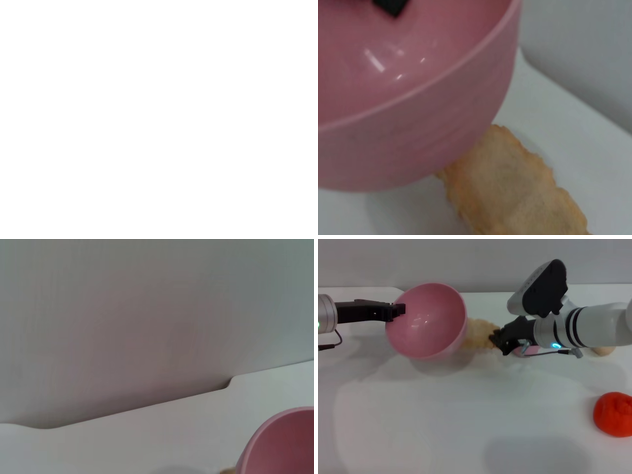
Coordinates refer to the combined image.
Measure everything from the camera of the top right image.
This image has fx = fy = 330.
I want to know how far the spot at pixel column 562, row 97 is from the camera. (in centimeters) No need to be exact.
I'd say 37 centimeters.
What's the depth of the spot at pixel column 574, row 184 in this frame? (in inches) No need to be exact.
It's about 11 inches away.
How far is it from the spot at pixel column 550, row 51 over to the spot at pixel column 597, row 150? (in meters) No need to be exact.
Close to 0.17 meters.
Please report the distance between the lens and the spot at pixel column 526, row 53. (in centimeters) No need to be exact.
Roughly 47 centimeters.
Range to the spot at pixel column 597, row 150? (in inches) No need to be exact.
Maybe 12 inches.
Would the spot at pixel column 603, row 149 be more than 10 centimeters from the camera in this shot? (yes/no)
Yes.
